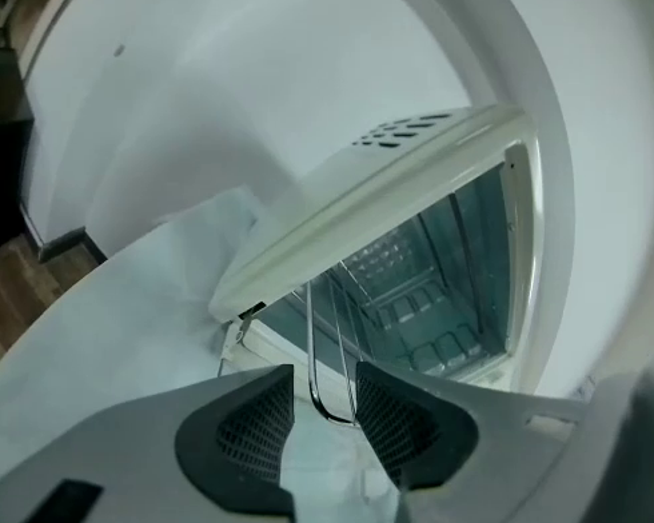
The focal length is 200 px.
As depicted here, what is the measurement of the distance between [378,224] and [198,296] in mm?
157

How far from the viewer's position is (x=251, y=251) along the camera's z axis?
0.15 metres

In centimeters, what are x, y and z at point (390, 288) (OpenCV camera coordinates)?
(15.0, 6.5, 46.3)

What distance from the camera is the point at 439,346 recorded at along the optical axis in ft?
1.06

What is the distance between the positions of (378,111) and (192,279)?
1.630 ft

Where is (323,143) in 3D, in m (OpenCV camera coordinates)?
(-0.008, -0.275, 0.429)

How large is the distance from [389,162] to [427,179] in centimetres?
2.8

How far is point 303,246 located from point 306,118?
1.421 ft

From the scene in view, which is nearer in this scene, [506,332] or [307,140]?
[506,332]

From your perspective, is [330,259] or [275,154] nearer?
[330,259]

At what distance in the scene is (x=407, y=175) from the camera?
90 mm

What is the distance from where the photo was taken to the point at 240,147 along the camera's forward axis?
419 millimetres

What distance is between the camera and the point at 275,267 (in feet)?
0.38

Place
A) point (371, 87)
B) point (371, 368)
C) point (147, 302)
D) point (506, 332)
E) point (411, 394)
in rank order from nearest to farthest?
1. point (411, 394)
2. point (371, 368)
3. point (147, 302)
4. point (506, 332)
5. point (371, 87)

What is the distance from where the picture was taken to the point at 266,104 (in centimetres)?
38.1

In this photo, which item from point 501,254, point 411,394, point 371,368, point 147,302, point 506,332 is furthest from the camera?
point 506,332

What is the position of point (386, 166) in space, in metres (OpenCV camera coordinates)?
(0.034, -0.054, 0.106)

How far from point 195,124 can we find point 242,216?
12.75 inches

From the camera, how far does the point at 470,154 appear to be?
83mm

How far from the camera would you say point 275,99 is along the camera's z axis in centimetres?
37.7

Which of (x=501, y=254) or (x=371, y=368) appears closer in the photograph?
(x=371, y=368)

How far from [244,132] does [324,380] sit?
20.21 inches

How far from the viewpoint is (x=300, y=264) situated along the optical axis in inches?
4.59
